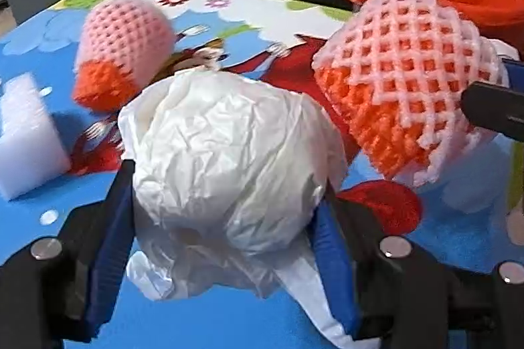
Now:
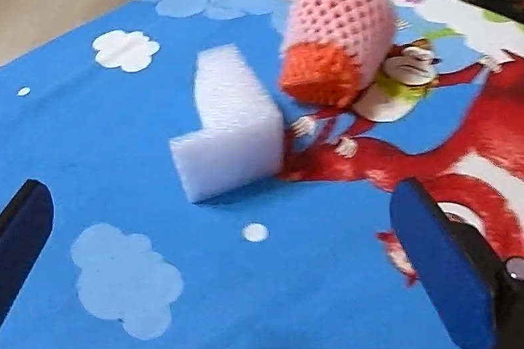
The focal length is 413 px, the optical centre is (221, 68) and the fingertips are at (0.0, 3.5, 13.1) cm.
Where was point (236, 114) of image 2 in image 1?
[18, 126]
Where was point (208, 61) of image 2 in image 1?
[10, 88]
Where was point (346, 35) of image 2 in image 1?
[114, 50]
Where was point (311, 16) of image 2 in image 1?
[91, 38]
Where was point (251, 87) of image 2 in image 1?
[34, 104]
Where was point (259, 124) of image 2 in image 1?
[34, 130]
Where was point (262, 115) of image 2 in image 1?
[36, 124]
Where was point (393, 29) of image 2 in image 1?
[172, 36]
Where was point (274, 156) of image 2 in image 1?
[58, 155]
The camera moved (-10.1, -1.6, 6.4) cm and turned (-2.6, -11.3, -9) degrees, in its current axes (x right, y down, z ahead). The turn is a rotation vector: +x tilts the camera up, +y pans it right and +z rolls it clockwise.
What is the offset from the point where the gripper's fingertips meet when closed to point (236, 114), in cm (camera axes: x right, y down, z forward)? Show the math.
Match in image 1: (18, 126)
Lens distortion: too large to triangulate
Estimated depth ≈ 22.5 cm
Right of the camera = (x - centre x) · depth / focal length = (236 - 221) · 22.5 / 413 = 0.8 cm
Down from the camera = (y - centre y) · depth / focal length = (114 - 68) · 22.5 / 413 = 2.5 cm
From the fingertips = (right, down, depth) - fingertips = (0.8, 2.5, 22.5) - (0.0, 3.5, 13.1) = (0.8, -1.0, 9.4) cm
Between the fingers? no
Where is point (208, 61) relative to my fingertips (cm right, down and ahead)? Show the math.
Match in image 1: (10, 88)
Lens distortion: too large to triangulate
Estimated depth ≈ 26.9 cm
Right of the camera = (x - centre x) · depth / focal length = (208 - 221) · 26.9 / 413 = -0.8 cm
Down from the camera = (y - centre y) · depth / focal length = (61 - 68) · 26.9 / 413 = -0.5 cm
From the fingertips = (right, down, depth) - fingertips = (-0.8, -0.5, 26.9) - (0.0, 3.5, 13.1) = (-0.8, -4.0, 13.8) cm
Between the fingers? no
